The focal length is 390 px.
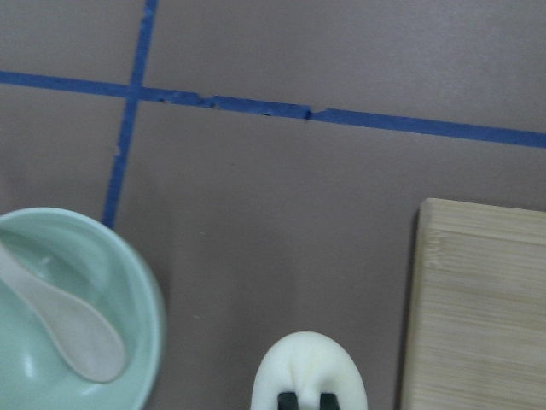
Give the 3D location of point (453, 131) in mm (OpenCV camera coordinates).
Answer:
(117, -47, 257)

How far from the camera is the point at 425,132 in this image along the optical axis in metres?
0.259

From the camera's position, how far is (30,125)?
29.3cm

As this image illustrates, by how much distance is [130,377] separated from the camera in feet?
0.801

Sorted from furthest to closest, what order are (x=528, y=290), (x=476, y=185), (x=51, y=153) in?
(x=51, y=153), (x=476, y=185), (x=528, y=290)

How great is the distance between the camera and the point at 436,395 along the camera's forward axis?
221mm

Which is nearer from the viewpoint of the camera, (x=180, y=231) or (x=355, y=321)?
(x=355, y=321)

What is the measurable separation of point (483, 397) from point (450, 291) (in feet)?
0.195

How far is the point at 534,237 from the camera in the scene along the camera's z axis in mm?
228

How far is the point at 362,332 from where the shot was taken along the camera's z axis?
24.6 centimetres

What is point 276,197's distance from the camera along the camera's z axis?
26.5cm

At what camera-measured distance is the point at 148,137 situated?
281 millimetres

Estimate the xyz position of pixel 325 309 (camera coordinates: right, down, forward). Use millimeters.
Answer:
(33, 67, 251)

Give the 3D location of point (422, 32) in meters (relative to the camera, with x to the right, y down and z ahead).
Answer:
(0.101, -0.116, 0.269)

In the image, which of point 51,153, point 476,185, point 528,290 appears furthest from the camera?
point 51,153

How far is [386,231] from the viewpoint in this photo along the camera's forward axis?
0.253 m

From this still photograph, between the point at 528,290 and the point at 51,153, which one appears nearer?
the point at 528,290

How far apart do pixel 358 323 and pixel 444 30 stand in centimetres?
20.3

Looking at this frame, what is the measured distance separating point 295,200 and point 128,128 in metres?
0.131

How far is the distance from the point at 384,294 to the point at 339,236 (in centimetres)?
4.5

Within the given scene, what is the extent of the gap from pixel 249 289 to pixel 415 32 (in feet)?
0.681

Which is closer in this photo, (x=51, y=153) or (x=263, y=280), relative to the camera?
(x=263, y=280)

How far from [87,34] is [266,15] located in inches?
5.39
